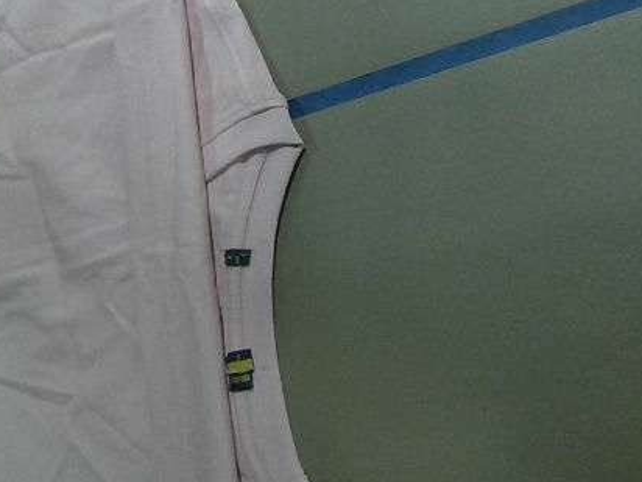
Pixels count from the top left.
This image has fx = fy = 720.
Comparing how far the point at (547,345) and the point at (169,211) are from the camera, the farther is the point at (169,211).
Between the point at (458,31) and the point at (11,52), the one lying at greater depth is the point at (11,52).
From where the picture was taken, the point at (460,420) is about 29.1 cm away.
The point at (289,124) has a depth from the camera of 33.3 cm.
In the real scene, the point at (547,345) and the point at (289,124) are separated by 15.1 cm, point to point.
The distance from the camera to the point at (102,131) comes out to 37.9 cm.
